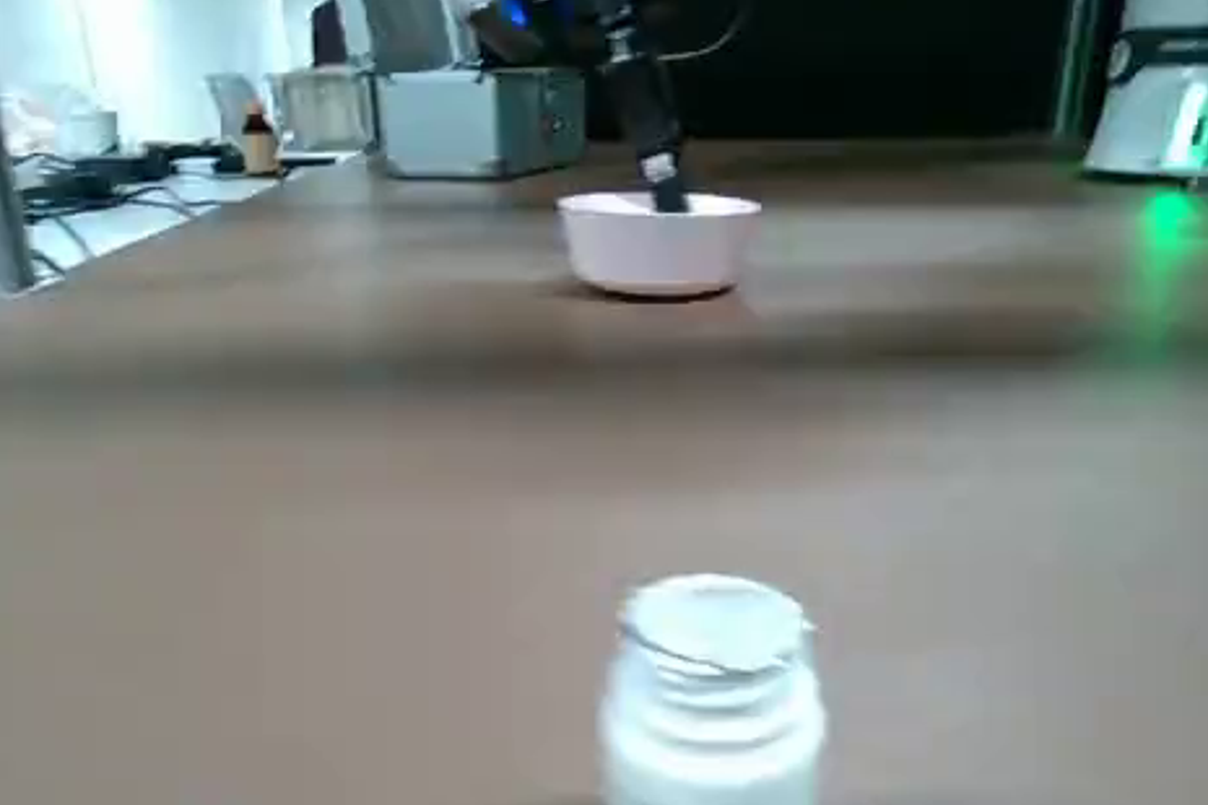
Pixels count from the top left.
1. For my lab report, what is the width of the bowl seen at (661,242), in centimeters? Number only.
4.7
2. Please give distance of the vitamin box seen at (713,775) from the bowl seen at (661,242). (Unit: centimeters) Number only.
44.9
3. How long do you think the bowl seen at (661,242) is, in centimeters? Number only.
10.2
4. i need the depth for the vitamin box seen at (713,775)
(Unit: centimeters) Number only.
14.5
